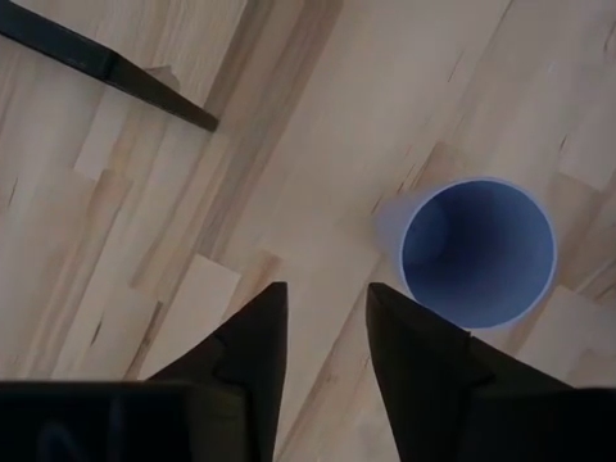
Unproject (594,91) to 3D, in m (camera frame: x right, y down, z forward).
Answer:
(0.217, -0.105, 0.320)

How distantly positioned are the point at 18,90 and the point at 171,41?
14.9 cm

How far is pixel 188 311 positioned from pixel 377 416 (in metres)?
0.182

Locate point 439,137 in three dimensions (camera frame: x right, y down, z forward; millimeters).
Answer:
(101, -72, 324)

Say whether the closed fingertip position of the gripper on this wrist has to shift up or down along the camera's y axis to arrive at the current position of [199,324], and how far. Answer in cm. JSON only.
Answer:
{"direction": "down", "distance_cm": 5.7}

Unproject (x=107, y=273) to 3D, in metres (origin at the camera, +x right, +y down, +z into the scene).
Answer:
(-0.167, 0.036, 0.338)

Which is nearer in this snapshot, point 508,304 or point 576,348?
point 508,304

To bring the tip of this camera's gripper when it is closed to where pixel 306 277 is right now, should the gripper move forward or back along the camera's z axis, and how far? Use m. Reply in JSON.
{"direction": "forward", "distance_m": 0.227}

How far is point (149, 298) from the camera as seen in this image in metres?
0.340

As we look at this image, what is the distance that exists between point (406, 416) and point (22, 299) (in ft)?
1.210

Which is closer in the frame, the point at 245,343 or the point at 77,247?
the point at 245,343

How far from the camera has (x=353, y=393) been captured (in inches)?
13.67

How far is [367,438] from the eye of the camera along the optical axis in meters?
0.351

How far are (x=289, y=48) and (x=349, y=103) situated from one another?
62mm

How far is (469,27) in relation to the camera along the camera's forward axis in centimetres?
31.6

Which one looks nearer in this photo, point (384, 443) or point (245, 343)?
point (245, 343)

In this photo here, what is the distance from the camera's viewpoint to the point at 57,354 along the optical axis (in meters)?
0.346

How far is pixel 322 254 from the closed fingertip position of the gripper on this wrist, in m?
0.225

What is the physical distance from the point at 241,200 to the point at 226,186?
17 mm

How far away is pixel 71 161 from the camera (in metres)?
0.329

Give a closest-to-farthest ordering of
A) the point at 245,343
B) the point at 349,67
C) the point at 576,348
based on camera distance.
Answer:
the point at 245,343
the point at 349,67
the point at 576,348

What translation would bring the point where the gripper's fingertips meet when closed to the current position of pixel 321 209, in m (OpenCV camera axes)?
(0.004, -0.037, 0.221)

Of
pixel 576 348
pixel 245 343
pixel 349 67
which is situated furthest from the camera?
pixel 576 348

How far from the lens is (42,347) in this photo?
34.6 cm

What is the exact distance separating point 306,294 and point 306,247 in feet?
0.128

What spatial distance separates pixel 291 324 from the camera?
341 millimetres

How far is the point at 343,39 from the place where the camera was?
0.317 metres
